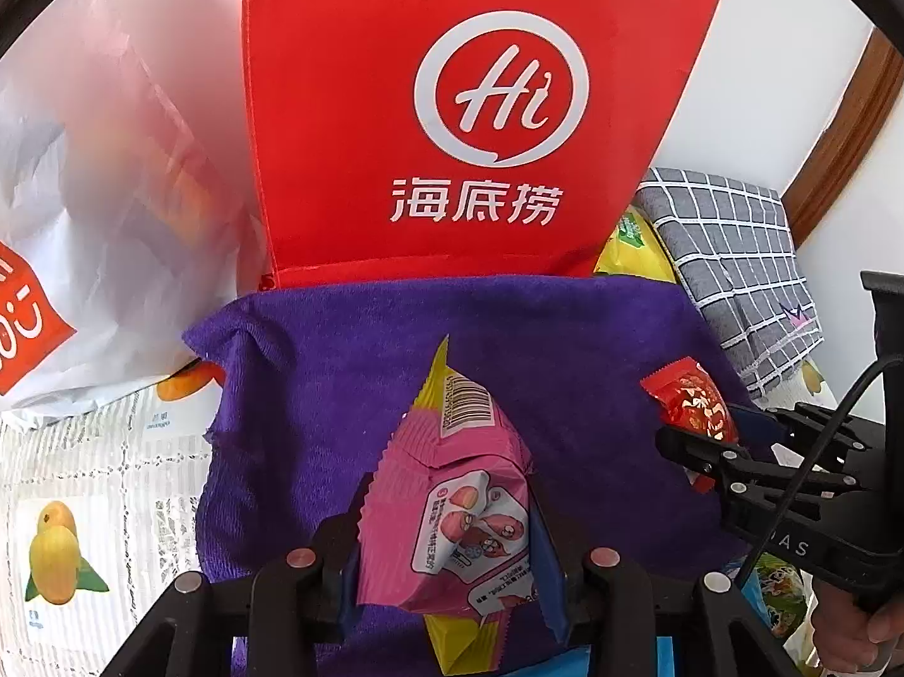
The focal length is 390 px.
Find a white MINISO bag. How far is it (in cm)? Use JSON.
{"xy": [154, 233], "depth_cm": 12.9}
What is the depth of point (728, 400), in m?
0.236
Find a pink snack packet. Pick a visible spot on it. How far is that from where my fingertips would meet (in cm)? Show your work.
Where the fingertips would meet: pixel (449, 486), depth ≈ 13.1 cm
Pink snack packet: pixel (445, 506), depth ≈ 8.8 cm
Ahead = object depth - fingertip depth = 8.8 - 13.1 = -4.3 cm
Right of the fingertips ≈ -0.1 cm
Down from the fingertips ≈ -0.6 cm
Distance = sqrt(ahead^2 + right^2 + down^2) = sqrt((-4.3)^2 + (-0.1)^2 + (-0.6)^2) = 4.3 cm
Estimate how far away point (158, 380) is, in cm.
19.0
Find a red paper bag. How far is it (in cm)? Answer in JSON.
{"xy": [470, 110], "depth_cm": 14.2}
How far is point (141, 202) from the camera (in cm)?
11.5
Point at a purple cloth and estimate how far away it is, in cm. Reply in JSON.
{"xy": [326, 366], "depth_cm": 21.7}
